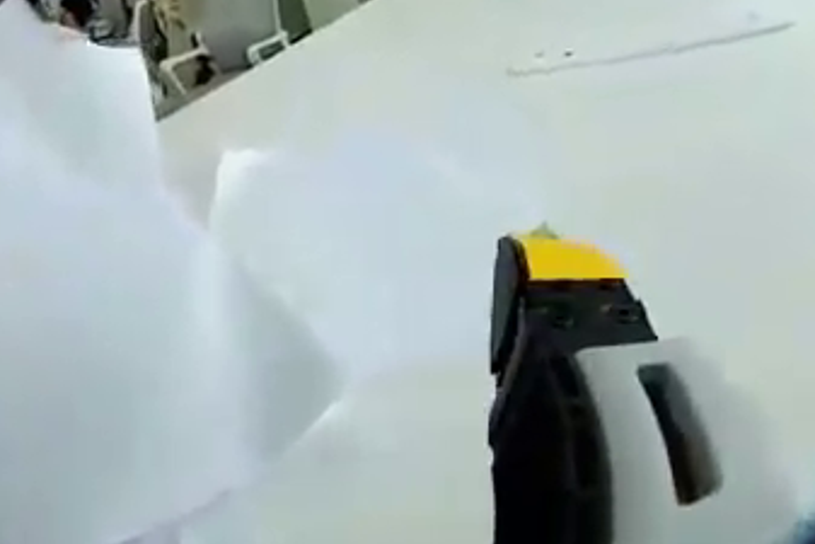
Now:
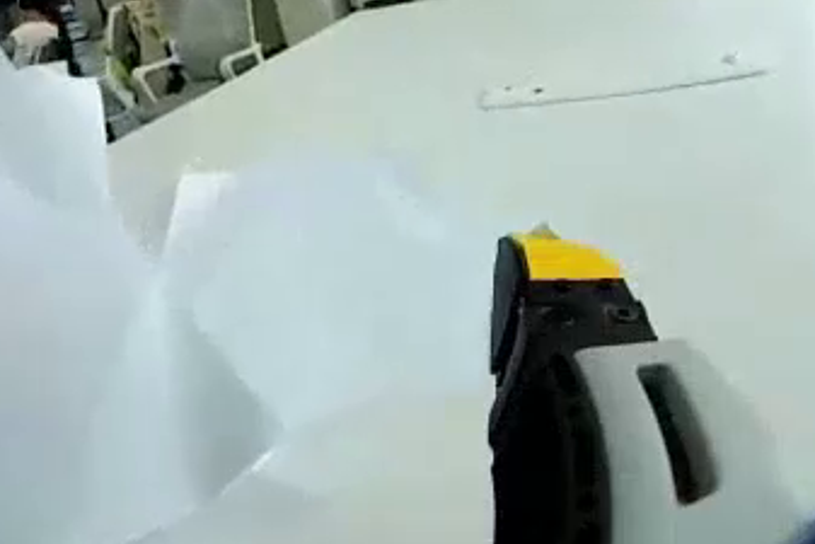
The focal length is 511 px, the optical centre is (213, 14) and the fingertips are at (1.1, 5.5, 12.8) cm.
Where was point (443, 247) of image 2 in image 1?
[488, 208]
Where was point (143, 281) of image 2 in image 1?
[193, 254]
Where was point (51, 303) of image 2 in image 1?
[104, 272]
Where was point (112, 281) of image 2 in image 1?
[162, 254]
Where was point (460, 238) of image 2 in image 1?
[498, 202]
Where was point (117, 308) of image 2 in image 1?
[168, 280]
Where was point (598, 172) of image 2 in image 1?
[628, 132]
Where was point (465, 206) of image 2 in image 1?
[501, 174]
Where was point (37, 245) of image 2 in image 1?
[86, 216]
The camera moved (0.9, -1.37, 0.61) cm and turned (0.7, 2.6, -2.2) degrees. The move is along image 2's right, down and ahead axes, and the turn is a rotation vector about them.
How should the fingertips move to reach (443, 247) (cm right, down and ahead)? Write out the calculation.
Match in image 1: (488, 208)
Lens distortion: too large to triangulate
Estimated depth ≈ 25.1 cm
Right of the camera ≈ 13.3 cm
Down from the camera ≈ 13.5 cm
Offset = (right, down, depth) − fingertips = (13.3, 13.5, 25.1) − (1.1, 5.5, 12.8) = (12.2, 8.0, 12.3) cm
If I closed now, would that point be between the fingertips? no
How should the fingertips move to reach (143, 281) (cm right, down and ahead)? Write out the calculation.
Match in image 1: (193, 254)
Lens distortion: too large to triangulate
Estimated depth ≈ 21.1 cm
Right of the camera ≈ -3.2 cm
Down from the camera ≈ 12.4 cm
Offset = (right, down, depth) − fingertips = (-3.2, 12.4, 21.1) − (1.1, 5.5, 12.8) = (-4.3, 6.9, 8.3) cm
If I closed now, would that point be between the fingertips? no
